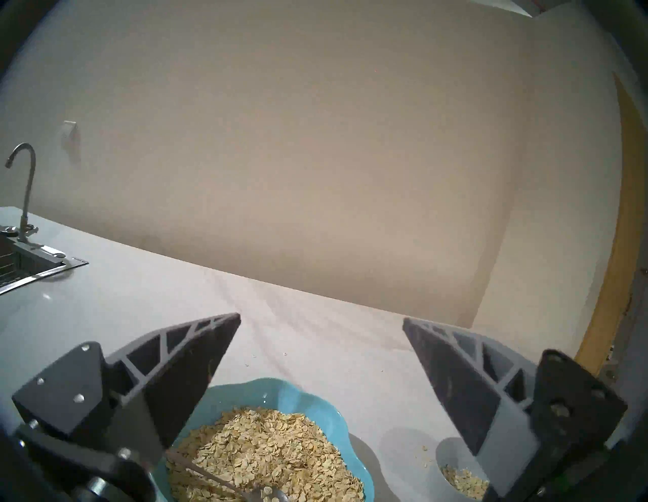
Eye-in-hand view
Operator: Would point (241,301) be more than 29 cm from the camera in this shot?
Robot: Yes
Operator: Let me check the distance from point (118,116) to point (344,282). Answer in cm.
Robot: 122.3 cm
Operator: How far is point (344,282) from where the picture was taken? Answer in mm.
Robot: 1145 mm
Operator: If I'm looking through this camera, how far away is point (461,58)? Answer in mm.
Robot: 1031 mm
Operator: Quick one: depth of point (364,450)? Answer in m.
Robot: 0.313 m
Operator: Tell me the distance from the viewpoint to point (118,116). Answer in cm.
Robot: 84.8 cm
